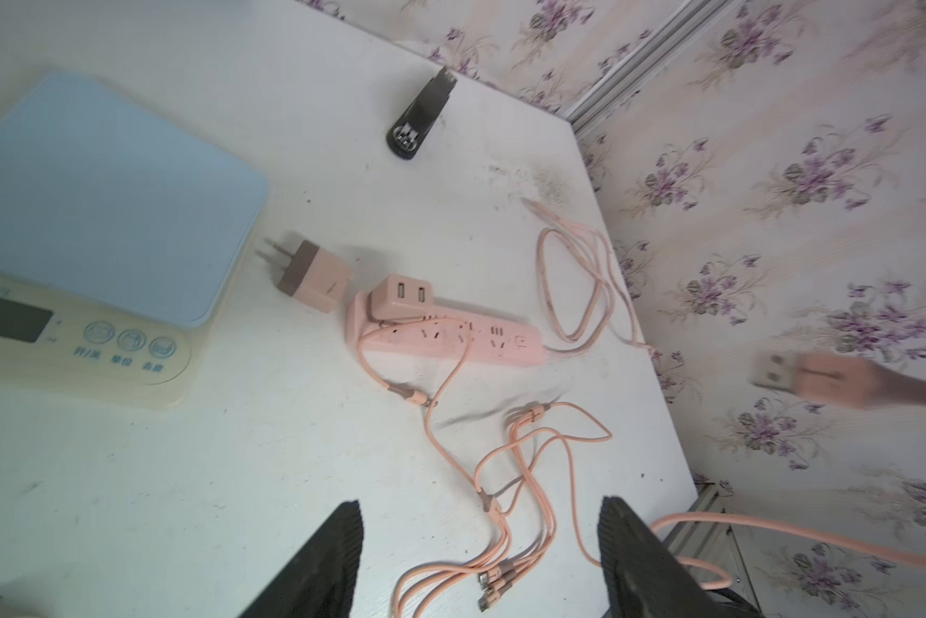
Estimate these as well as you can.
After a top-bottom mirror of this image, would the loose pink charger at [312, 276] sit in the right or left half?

Left

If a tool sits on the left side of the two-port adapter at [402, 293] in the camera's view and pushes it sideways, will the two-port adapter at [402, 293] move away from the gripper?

No

